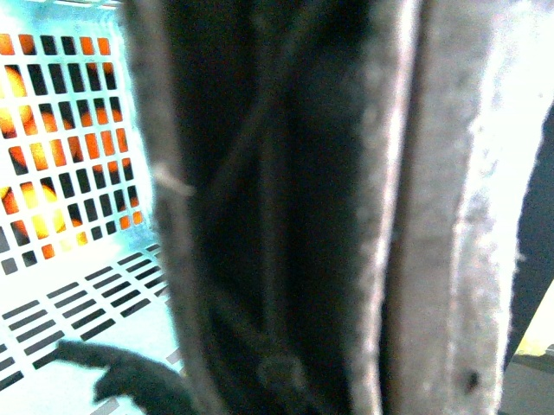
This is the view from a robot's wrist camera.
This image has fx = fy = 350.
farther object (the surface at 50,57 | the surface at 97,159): the surface at 97,159
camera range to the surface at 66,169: 10.8 inches
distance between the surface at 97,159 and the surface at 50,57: 3.2 inches
